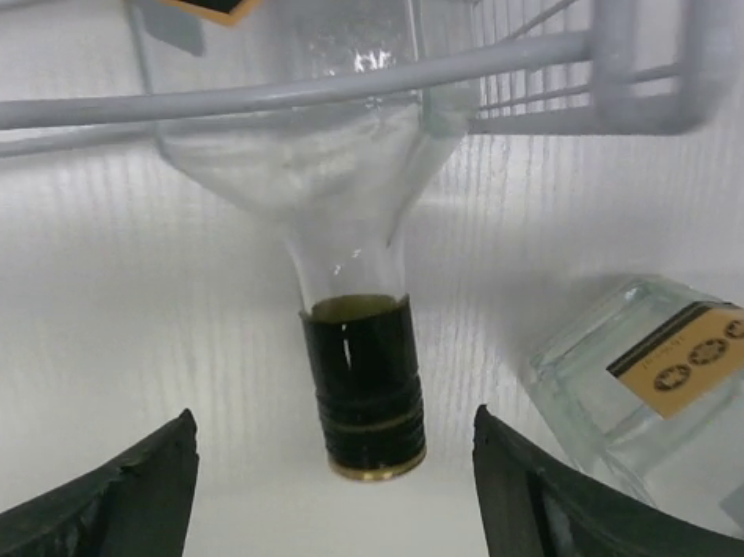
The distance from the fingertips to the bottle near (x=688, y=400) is 8.3 cm.
